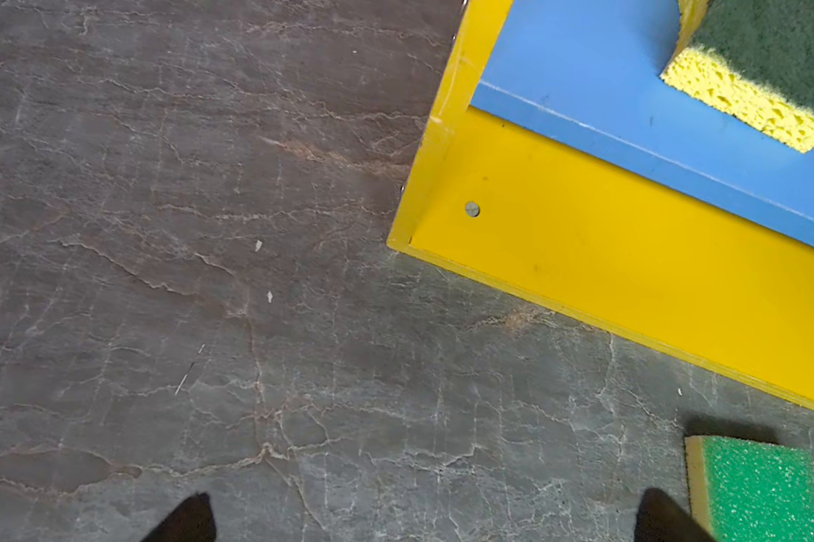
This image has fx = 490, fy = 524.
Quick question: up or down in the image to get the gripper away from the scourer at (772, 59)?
down
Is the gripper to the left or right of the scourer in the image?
left
